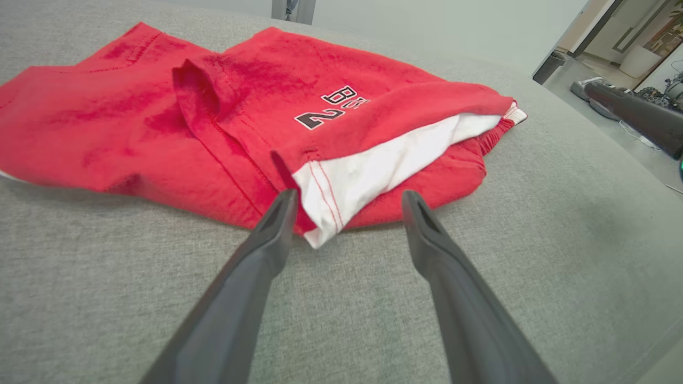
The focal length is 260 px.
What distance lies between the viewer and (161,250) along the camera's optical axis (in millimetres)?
113

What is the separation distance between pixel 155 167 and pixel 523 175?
28.0 centimetres

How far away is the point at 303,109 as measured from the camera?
17.3cm

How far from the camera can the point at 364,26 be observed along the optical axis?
67.9 centimetres

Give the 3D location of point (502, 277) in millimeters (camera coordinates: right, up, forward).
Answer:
(101, -58, 161)

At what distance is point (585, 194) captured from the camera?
255 millimetres

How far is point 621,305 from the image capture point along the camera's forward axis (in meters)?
0.183

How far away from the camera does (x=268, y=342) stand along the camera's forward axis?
10.7 centimetres

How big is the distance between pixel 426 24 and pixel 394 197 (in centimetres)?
77.0

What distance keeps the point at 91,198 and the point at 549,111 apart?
1.727 feet

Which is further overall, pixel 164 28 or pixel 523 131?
pixel 523 131

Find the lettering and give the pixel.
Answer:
(311, 121)

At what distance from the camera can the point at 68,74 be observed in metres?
0.146

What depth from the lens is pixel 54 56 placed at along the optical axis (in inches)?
6.52

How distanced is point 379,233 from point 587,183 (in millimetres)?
274

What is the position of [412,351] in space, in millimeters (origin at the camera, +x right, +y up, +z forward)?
(33, -79, 122)

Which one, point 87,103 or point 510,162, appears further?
point 510,162

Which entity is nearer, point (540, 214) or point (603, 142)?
point (540, 214)
